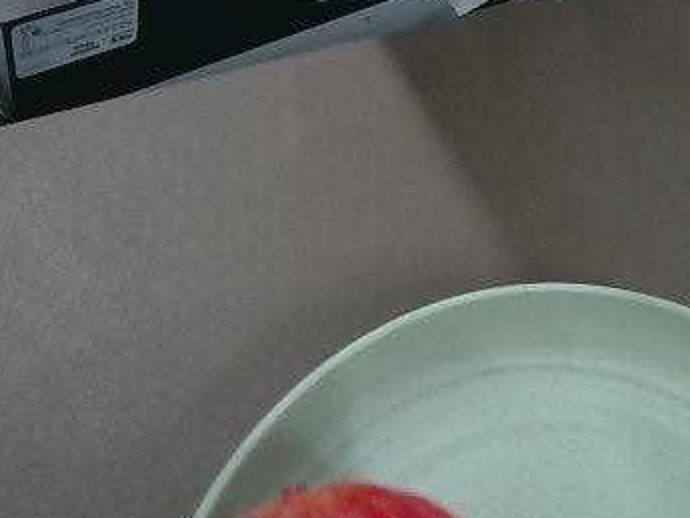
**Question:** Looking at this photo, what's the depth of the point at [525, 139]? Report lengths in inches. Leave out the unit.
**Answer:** 12.5

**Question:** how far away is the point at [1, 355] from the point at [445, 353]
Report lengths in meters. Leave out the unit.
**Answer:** 0.116

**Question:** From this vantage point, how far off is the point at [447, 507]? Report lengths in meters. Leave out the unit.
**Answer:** 0.244

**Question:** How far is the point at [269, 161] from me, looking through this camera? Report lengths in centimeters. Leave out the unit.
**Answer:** 29.2

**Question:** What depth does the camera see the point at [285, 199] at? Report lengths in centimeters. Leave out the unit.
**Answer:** 28.7

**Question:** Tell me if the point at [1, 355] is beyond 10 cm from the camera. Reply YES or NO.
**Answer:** YES

